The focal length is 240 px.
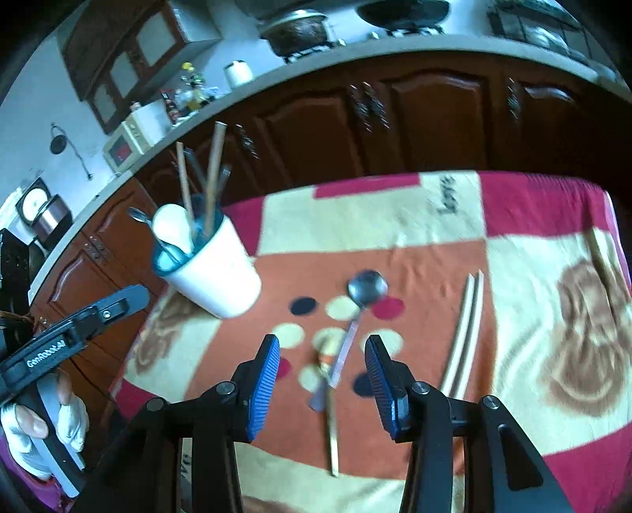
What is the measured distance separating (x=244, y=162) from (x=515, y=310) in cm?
89.1

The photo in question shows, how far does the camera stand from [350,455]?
0.166 metres

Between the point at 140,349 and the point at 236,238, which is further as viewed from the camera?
the point at 140,349

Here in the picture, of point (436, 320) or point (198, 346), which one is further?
point (198, 346)

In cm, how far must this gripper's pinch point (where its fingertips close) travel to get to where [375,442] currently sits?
11.6

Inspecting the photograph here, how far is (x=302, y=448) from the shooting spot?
18.3 centimetres

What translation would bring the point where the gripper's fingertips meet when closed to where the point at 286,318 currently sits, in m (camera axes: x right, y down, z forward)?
(-0.039, 0.009, 0.160)

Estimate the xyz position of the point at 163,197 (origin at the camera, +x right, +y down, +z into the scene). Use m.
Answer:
(-0.803, -0.435, 1.030)

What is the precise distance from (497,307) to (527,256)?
0.087 meters

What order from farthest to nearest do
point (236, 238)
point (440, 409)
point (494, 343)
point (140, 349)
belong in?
point (140, 349), point (236, 238), point (494, 343), point (440, 409)

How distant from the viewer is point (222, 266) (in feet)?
0.876

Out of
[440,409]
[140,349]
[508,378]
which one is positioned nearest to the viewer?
[440,409]

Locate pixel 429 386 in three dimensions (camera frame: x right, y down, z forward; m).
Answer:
(0.040, 0.038, 0.076)

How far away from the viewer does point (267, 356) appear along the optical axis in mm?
100

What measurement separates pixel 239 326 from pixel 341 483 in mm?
228

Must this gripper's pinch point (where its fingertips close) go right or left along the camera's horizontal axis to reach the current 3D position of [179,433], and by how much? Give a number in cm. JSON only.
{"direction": "left", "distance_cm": 4.9}

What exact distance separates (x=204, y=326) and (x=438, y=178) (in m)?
0.392

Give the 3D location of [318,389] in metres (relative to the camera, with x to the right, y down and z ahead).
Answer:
(0.000, 0.104, 0.218)

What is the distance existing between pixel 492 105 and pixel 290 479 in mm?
836

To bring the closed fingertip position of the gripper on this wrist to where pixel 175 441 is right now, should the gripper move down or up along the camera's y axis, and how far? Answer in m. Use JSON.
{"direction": "down", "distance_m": 0.017}

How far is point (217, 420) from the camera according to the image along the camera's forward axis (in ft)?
0.199

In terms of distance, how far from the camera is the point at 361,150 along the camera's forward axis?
2.143 ft

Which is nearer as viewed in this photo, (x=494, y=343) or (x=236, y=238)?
(x=494, y=343)

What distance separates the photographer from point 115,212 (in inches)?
34.40

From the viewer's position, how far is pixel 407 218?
29.8 centimetres

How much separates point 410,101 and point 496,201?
1.456 ft

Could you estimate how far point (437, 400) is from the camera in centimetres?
6.7
